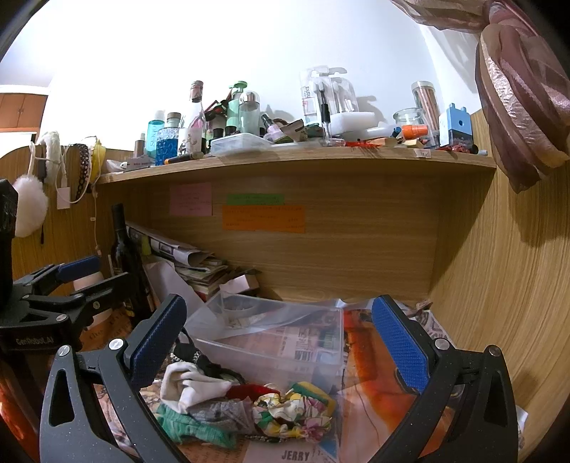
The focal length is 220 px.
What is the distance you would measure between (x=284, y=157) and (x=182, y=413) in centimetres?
34.5

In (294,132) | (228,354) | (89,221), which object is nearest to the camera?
(294,132)

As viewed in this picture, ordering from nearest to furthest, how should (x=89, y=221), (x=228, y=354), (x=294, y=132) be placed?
(x=294, y=132), (x=228, y=354), (x=89, y=221)

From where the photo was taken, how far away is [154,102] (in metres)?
0.548

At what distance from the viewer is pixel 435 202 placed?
0.401m

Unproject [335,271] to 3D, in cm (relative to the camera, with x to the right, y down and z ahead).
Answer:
(13.1, 8.2, 49.6)

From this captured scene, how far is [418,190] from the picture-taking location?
0.410 m

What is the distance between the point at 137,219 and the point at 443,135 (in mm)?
752

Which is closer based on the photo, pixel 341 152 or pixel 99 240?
pixel 341 152

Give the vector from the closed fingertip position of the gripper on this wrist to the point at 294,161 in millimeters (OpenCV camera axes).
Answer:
(17, -132, 140)

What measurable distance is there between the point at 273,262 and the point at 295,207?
5.63 inches

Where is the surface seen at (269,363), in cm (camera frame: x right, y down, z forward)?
(-1.4, 17.8, 27.2)

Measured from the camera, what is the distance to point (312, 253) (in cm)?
50.3

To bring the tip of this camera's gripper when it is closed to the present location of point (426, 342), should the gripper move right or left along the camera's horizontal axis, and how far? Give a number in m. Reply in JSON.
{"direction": "right", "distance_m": 0.055}

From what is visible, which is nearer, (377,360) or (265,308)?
(377,360)

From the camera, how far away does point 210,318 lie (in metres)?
0.402

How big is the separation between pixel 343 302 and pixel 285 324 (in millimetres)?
149

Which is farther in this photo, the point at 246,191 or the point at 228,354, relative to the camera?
the point at 246,191

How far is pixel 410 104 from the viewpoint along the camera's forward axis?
15.25 inches

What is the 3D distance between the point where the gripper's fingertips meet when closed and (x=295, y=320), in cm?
36.1

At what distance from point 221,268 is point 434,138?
52.5cm

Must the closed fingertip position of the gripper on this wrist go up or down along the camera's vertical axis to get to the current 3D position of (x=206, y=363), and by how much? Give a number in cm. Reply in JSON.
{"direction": "down", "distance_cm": 13.3}

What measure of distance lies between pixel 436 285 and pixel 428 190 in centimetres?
21.6

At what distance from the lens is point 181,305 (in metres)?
0.100

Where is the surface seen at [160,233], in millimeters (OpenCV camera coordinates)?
(-364, -8, 603)

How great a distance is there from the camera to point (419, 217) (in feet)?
1.378

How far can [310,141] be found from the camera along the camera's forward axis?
0.849ft
